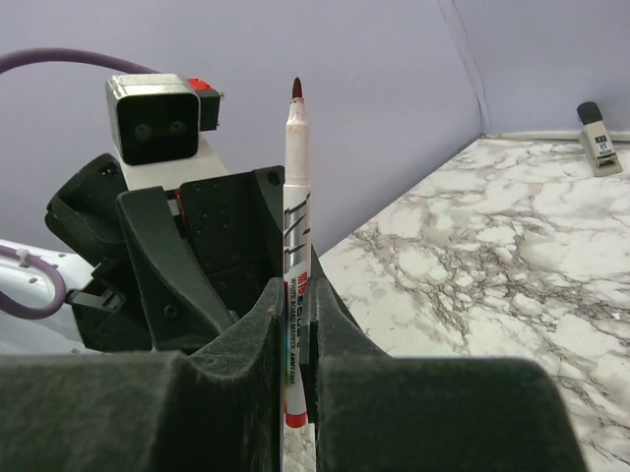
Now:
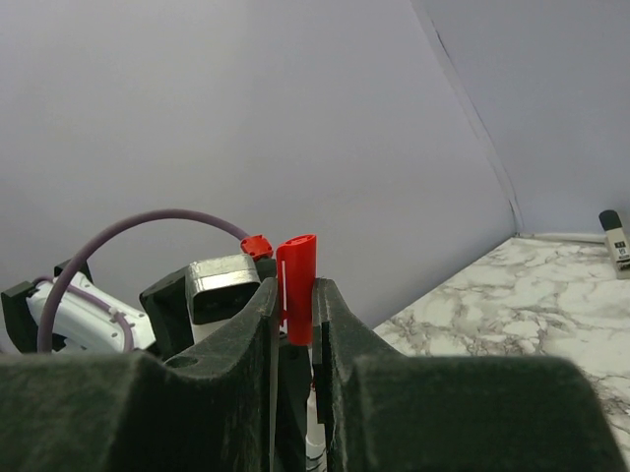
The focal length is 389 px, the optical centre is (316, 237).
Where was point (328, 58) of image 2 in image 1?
out of view
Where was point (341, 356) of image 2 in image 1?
on the gripper
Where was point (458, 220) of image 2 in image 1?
[423, 121]
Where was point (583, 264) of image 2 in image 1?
[557, 162]
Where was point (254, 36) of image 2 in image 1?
out of view
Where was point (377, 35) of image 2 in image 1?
out of view
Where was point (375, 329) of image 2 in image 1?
[338, 245]
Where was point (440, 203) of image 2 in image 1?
[405, 101]
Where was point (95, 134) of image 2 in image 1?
out of view
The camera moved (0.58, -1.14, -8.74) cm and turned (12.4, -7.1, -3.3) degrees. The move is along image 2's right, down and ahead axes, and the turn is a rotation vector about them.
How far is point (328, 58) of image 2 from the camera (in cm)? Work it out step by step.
Same point in image 1: out of view, so can't triangulate
Depth ≈ 77.4 cm
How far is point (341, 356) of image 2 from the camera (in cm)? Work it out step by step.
Same point in image 1: it moves with the camera, so can't triangulate
Depth ≈ 7.4 cm
